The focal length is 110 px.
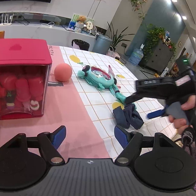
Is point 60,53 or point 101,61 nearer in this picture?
point 60,53

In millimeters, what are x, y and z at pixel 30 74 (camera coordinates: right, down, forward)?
(-98, -35, 141)

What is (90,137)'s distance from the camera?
21.7cm

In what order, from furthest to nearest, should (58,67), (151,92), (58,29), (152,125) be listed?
(58,29)
(152,125)
(58,67)
(151,92)

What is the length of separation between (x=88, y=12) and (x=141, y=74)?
63.96 inches

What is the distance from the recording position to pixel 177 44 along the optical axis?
3034 millimetres

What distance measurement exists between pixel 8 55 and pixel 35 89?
0.073 m

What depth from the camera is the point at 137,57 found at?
2.472m

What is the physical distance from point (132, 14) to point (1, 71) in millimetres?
2590

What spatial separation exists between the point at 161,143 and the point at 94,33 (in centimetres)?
204.4

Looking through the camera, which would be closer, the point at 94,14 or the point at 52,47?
the point at 52,47

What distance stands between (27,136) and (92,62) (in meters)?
0.425

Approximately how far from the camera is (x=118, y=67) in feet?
1.953

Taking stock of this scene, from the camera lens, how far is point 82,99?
0.954 ft

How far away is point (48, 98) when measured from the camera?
0.245 metres

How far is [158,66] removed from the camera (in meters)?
3.040

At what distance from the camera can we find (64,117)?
0.744 feet

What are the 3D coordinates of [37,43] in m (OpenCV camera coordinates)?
(-0.113, -0.106, 0.173)

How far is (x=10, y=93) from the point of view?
0.137 meters

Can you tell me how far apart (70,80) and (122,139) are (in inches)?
10.29

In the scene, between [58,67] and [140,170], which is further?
[58,67]

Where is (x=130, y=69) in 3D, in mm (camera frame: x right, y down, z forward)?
(681, -594, 2210)

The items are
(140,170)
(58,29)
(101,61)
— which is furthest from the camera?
(58,29)
